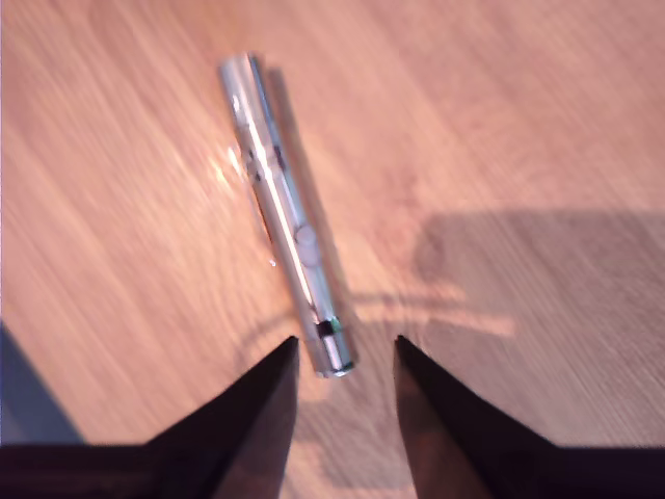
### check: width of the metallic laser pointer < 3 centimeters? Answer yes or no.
Yes

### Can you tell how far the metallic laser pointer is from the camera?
16.2 centimeters

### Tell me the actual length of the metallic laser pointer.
11.4 centimeters

